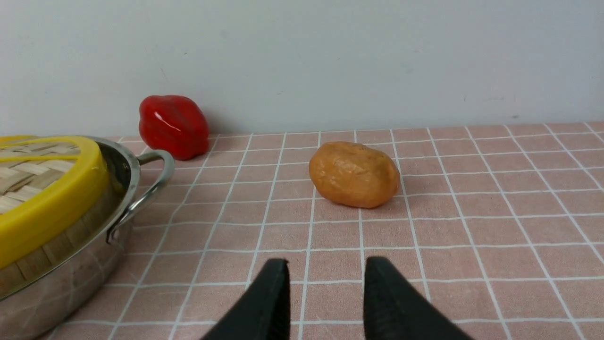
Along its longest axis, how long is the potato at column 355, row 176?
A. 4.3cm
B. 8.9cm

B

